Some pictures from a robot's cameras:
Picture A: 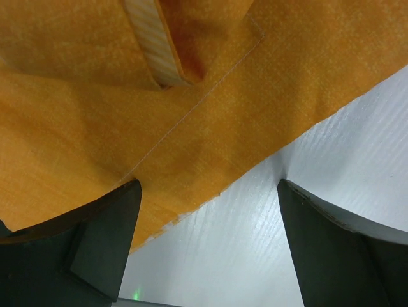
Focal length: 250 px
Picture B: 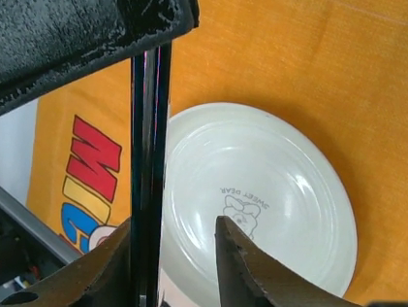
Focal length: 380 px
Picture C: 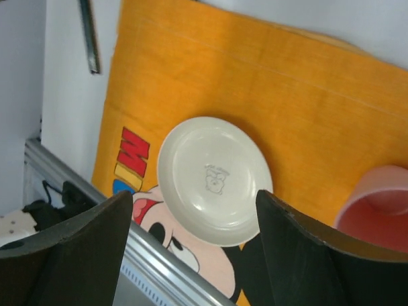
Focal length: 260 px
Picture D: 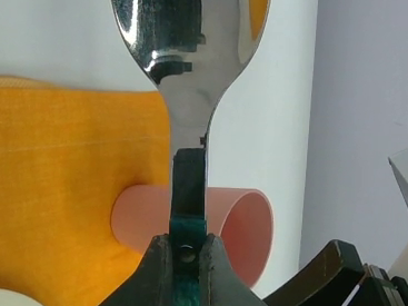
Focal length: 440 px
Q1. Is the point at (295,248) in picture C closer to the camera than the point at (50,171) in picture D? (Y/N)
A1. Y

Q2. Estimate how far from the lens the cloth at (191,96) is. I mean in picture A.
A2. 11.5 cm

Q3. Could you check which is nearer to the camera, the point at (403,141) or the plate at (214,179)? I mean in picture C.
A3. the point at (403,141)

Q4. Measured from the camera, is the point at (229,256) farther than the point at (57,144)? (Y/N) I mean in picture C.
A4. N

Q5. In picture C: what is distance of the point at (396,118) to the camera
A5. 27.2 cm

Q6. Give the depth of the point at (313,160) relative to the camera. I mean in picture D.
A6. 76.1 cm

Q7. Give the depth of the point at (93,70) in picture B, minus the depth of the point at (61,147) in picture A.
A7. -6.7 cm

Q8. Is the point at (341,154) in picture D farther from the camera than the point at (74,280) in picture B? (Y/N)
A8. Y

